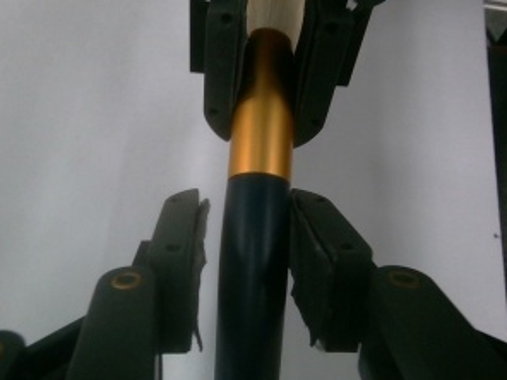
Q1. The gold ferrule — how wide is it in reality?
A1. That'd be about 0.6 inches.

Q2. How far from the camera would you say the gold ferrule is?
A2. The gold ferrule sits about 4.0 inches away.

